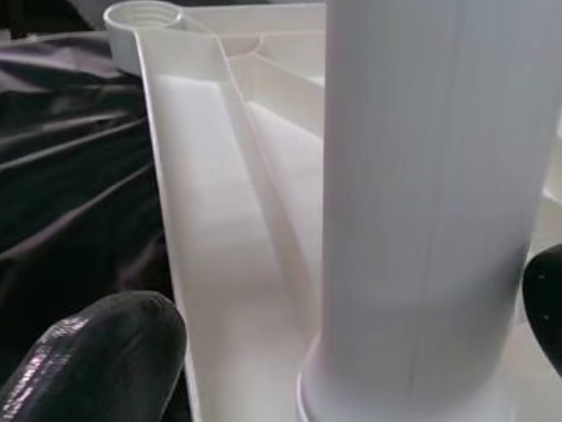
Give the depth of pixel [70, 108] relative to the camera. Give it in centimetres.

Around 32.4 centimetres

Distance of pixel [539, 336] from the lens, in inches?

Around 3.6 inches

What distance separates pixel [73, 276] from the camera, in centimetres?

Around 22.3 centimetres

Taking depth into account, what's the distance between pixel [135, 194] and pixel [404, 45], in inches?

Around 8.1 inches

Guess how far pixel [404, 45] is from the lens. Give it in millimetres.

Around 73 millimetres

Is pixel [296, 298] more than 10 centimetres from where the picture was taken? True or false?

True

